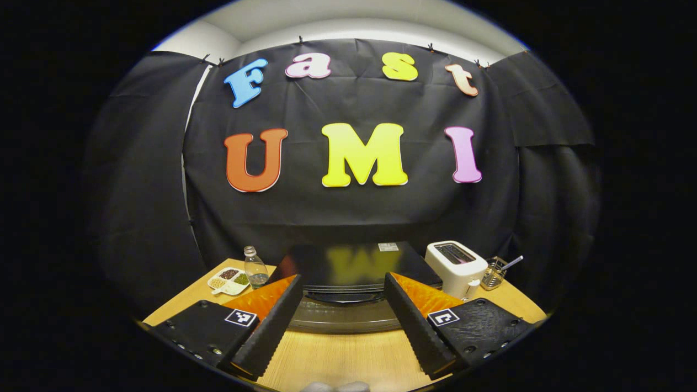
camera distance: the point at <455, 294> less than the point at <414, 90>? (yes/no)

yes

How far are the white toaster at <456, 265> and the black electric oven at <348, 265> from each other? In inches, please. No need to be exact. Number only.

10

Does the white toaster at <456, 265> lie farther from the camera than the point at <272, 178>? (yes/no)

no

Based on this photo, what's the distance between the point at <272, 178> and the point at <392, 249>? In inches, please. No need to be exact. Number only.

20

